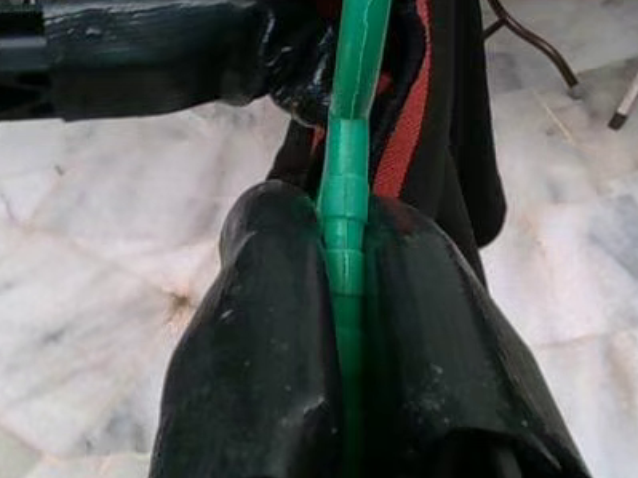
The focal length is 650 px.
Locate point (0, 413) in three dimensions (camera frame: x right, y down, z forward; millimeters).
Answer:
(-472, 259, 947)

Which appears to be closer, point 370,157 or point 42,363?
point 370,157

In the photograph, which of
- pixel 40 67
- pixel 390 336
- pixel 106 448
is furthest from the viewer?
pixel 106 448

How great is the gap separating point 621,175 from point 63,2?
126.4 cm

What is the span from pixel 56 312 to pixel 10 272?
0.444ft

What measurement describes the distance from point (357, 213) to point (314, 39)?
0.05 metres

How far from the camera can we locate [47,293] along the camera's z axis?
108.0 cm

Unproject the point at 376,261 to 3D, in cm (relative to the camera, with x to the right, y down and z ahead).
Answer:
(0.7, 0.3, 7.5)

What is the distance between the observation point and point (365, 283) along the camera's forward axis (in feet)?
0.25

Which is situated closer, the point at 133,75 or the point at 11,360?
the point at 133,75

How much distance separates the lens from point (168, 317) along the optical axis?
1.04m

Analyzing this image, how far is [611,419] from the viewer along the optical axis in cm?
91.0

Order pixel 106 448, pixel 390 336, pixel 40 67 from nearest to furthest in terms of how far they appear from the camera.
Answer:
pixel 390 336
pixel 40 67
pixel 106 448

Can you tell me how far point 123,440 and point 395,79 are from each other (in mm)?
911

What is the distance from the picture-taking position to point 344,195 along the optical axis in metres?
0.08

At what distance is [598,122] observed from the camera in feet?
4.33

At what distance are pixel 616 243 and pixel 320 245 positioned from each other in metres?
1.14

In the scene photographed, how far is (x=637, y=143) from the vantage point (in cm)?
127.5

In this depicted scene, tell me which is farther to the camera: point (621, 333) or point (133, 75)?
point (621, 333)

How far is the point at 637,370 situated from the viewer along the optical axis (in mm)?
955

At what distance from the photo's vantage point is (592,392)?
3.071 ft

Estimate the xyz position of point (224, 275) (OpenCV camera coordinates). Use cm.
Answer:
(-1.0, 0.4, 7.1)

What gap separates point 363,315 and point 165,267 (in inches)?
42.09
